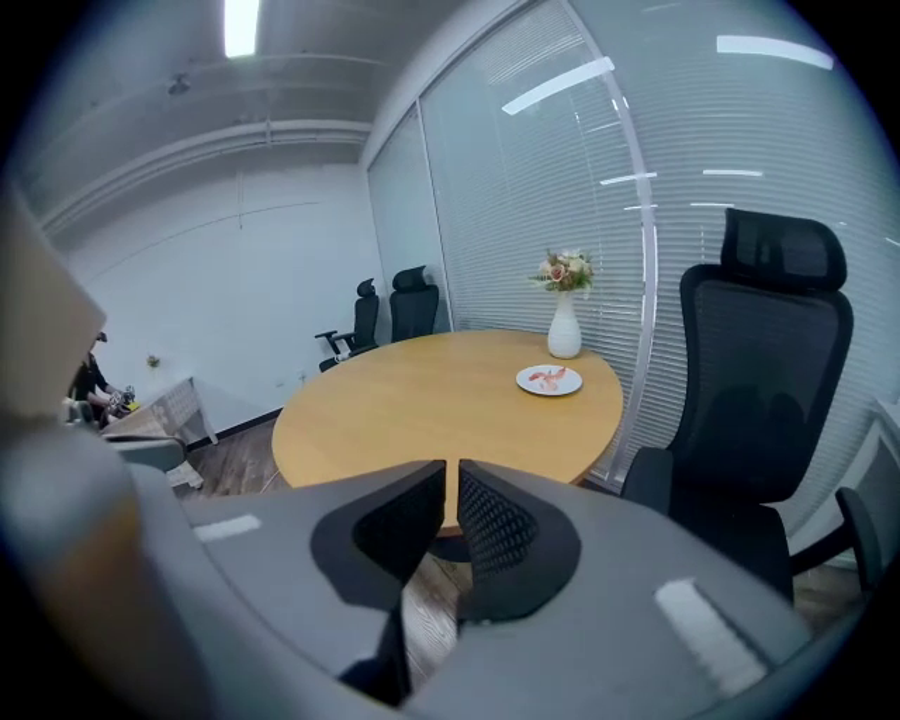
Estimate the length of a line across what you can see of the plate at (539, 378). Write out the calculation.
True size ≈ 15.3 cm
Edge pixels: (516, 381), (581, 381)
Size in the image = 581 − 516 = 65 px
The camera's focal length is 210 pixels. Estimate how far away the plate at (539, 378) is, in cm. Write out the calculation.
Depth = focal length × true size ÷ size in the image = 210 × 15.3 ÷ 65 = 49.4 cm
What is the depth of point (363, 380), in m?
0.66
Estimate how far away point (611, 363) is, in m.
0.72
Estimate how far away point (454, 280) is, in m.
1.29
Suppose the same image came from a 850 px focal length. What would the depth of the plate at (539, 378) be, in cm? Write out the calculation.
Depth = focal length × true size ÷ size in the image = 850 × 15.3 ÷ 65 = 200.1 cm
